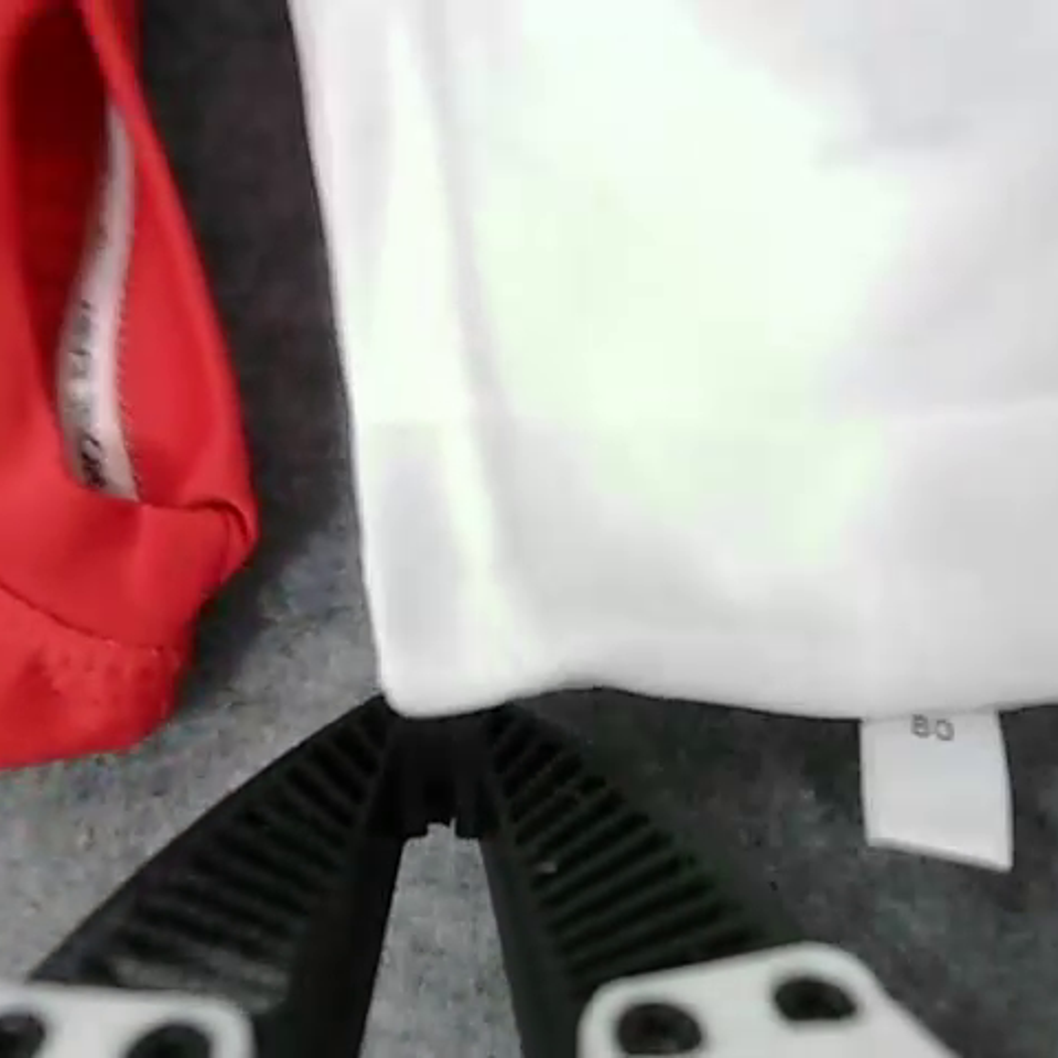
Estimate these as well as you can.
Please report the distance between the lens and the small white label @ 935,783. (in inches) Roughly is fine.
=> approximately 5 in
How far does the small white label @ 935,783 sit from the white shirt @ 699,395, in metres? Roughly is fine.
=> approximately 0.06 m
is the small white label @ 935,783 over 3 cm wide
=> no
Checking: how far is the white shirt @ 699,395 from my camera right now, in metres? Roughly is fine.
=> approximately 0.13 m
